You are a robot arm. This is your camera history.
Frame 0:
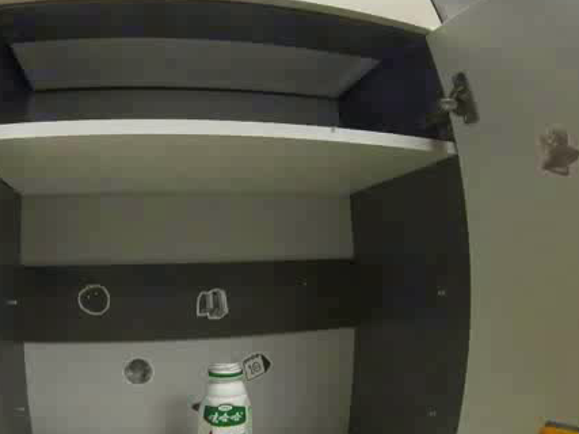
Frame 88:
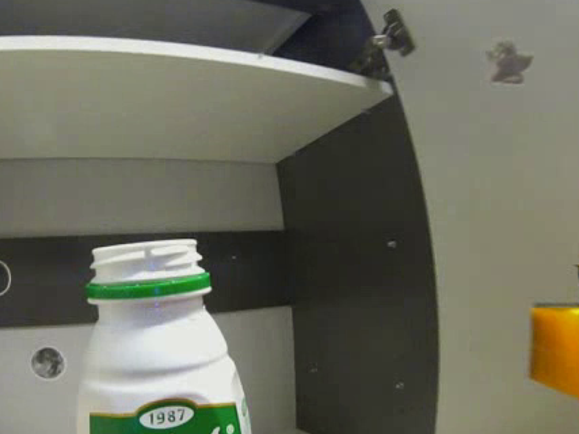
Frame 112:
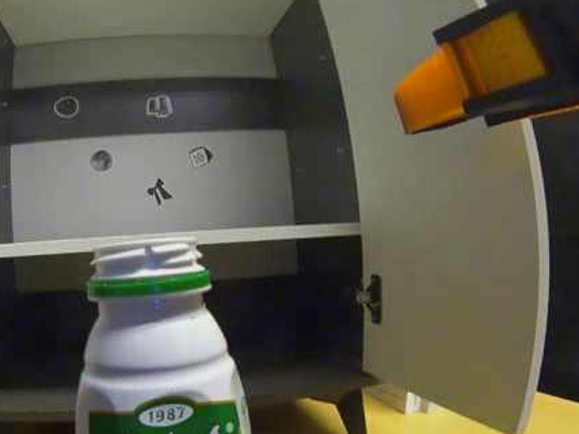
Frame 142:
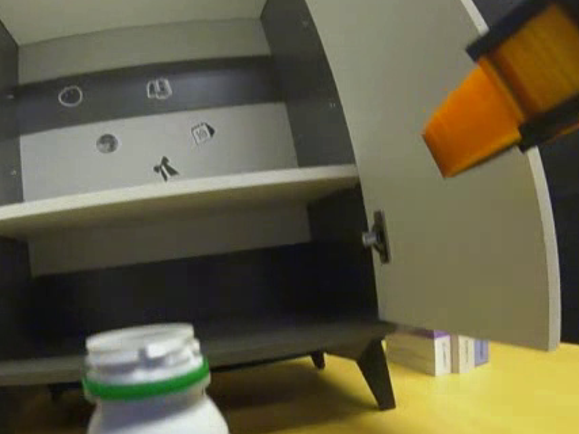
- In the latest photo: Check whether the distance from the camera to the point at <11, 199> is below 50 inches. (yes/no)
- yes
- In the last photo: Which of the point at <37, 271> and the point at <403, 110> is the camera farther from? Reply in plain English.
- The point at <37, 271> lies farther out.
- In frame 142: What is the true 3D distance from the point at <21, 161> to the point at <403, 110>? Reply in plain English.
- ~24.5 inches
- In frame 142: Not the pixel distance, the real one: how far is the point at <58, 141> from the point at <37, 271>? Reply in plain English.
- The distance is about 10.4 inches.
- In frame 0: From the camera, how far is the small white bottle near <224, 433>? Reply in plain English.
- I'd estimate 16.5 inches.
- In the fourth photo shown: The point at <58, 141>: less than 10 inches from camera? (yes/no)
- no
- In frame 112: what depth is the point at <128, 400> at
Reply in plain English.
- Estimated at 3.9 inches.
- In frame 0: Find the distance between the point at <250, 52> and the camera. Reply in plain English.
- It's about 20.9 inches away.
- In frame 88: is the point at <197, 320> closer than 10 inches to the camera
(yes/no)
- yes
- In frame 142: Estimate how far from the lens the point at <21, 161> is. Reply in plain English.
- I'd estimate 25.5 inches.
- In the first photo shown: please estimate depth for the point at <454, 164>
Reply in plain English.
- Somewhere near 18.8 inches.
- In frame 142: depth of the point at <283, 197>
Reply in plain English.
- Approximately 23.8 inches.
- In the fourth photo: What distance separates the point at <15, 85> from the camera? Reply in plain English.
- Maybe 25.6 inches.
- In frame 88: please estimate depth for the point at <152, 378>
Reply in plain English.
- It's roughly 4.1 inches from the lens.
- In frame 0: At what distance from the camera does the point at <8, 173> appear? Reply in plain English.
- About 15.9 inches from the camera.
